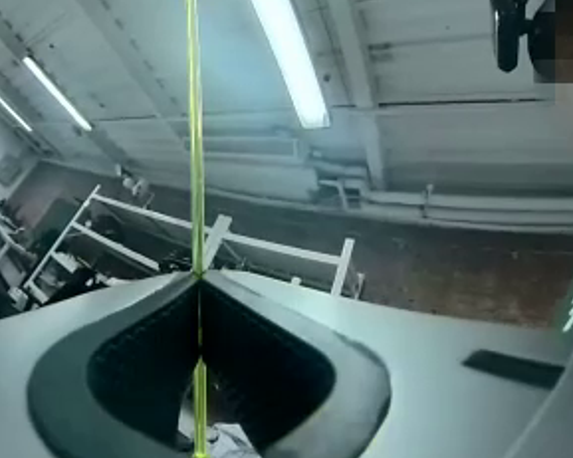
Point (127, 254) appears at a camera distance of 103 in.
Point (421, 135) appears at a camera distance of 87 in.
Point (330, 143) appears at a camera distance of 102 in.
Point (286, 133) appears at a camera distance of 95 in.
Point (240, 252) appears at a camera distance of 104 in.
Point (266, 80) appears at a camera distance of 84 in.
